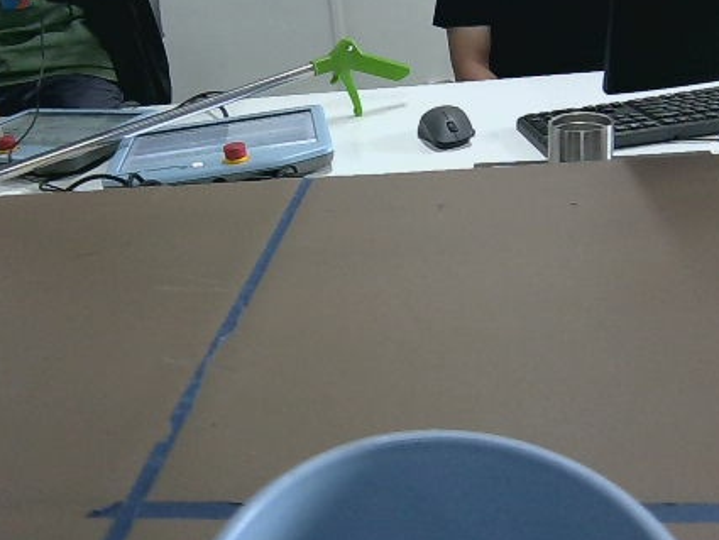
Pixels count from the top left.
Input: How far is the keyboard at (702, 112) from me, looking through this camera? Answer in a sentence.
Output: Looking through the camera, the keyboard at (702, 112) is about 0.985 meters away.
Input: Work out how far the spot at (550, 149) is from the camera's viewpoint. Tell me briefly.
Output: The depth at the spot at (550, 149) is 0.706 meters.
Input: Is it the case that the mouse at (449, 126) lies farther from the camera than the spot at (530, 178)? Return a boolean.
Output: True
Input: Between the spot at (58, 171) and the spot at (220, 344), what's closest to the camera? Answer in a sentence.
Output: Of the spot at (58, 171) and the spot at (220, 344), the shallower in depth is the spot at (220, 344).
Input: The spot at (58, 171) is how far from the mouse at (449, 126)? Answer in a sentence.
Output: In the real scene, the mouse at (449, 126) and the spot at (58, 171) are separated by 0.541 meters, point to point.
